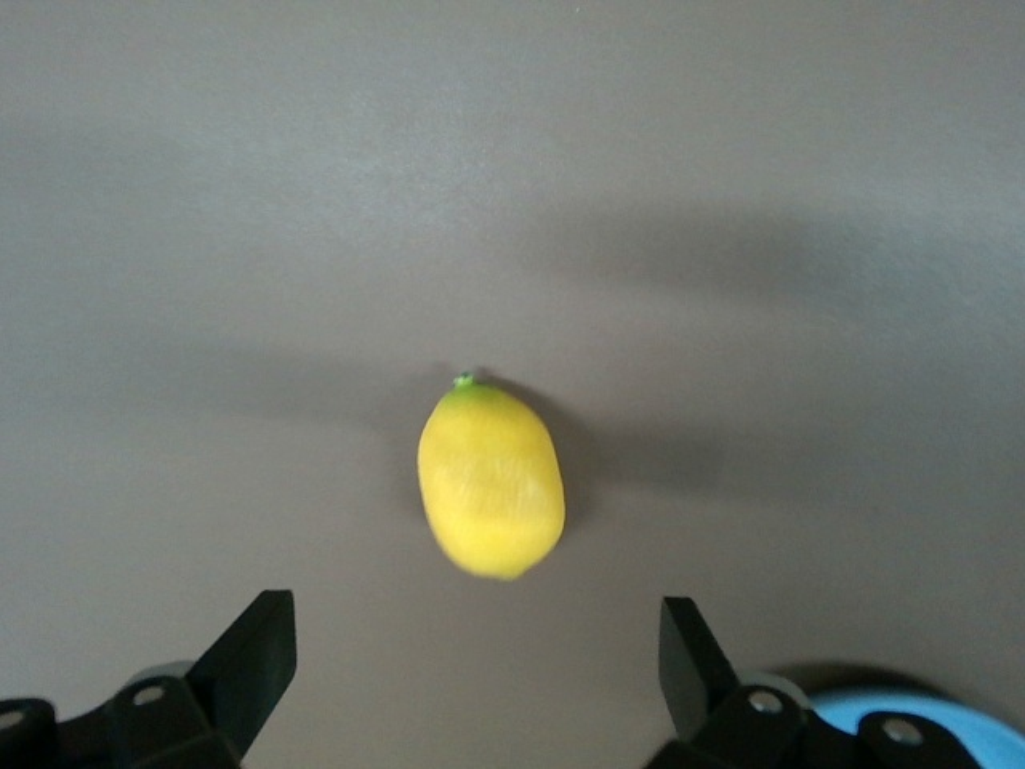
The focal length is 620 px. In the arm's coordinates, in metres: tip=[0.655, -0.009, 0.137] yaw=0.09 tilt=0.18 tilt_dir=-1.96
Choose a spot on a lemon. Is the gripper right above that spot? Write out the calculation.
Lemon: pixel (490, 481)
Spot straight below the gripper: (511, 484)
Error right in the picture: about -0.009 m
Error up in the picture: about 0.002 m
Picture right, in the arm's axes = (cos(yaw), sin(yaw)) = (cos(0.09), sin(0.09)) = (0.996, 0.090)
Picture up, in the arm's axes = (-sin(yaw), cos(yaw)) = (-0.090, 0.996)
Move = error right * picture right + error up * picture up = -0.009 * (0.996, 0.090) + 0.002 * (-0.090, 0.996) = (-0.009, 0.001) m
Target = tip + move = (0.655, -0.009) + (-0.009, 0.001) = (0.646, -0.008) m
Distance to move = sqrt((-0.009)^2 + 0.001^2) = 0.009 m
Lined up (within 0.02 m)? 0.009 < 0.02, so yes
